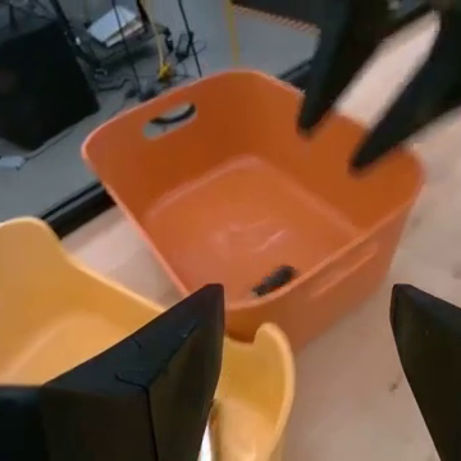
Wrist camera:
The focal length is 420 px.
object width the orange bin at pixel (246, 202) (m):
0.17
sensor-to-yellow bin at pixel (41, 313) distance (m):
0.26
